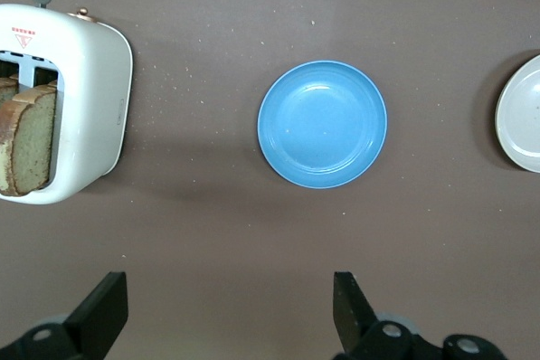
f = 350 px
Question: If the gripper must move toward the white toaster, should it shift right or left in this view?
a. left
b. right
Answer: a

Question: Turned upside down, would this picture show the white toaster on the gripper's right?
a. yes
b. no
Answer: a

